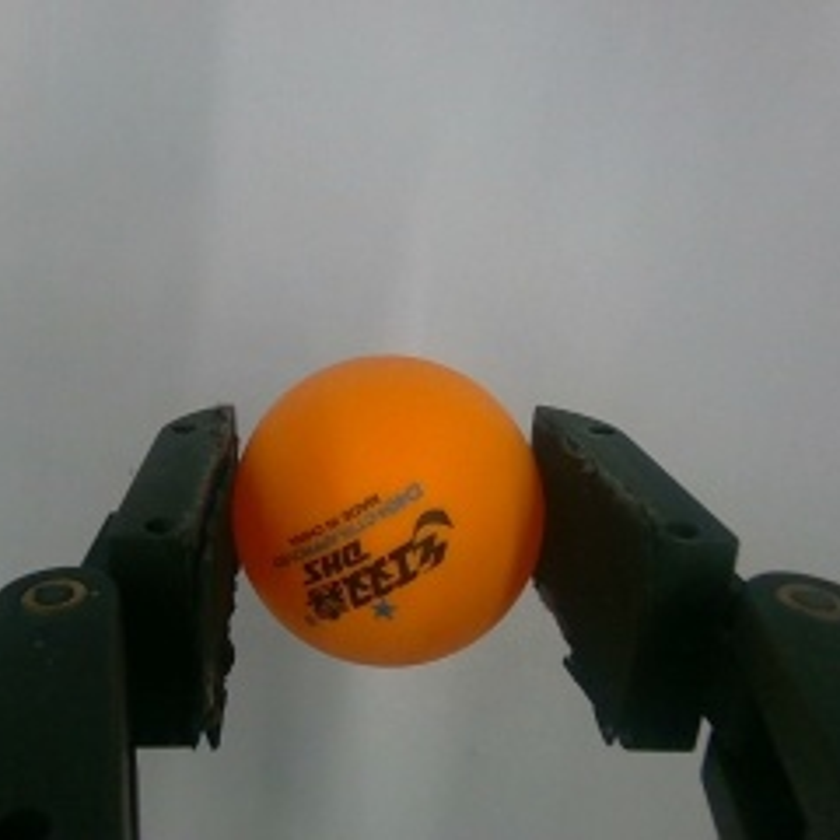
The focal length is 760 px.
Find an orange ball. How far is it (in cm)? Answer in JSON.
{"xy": [386, 502], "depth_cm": 7.3}
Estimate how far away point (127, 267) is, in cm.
18.6
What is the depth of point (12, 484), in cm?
19.3
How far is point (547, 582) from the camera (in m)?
0.089
